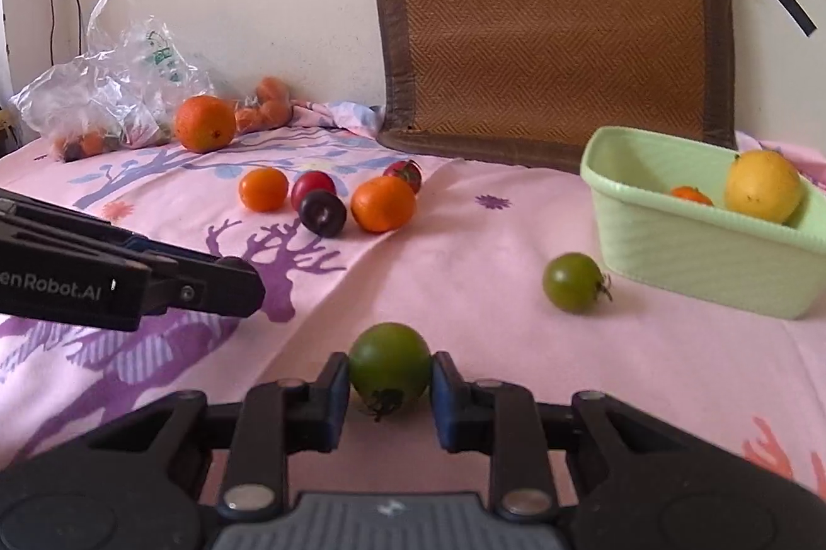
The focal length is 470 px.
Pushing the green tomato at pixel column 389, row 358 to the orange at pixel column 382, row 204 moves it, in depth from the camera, farther
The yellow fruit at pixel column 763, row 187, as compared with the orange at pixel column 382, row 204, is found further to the right in the image.
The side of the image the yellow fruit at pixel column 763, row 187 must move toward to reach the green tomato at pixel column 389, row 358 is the left.
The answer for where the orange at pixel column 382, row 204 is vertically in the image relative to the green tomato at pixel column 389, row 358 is up.
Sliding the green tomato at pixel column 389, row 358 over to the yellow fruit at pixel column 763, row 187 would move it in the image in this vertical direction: up.
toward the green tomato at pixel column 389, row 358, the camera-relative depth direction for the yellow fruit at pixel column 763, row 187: closer
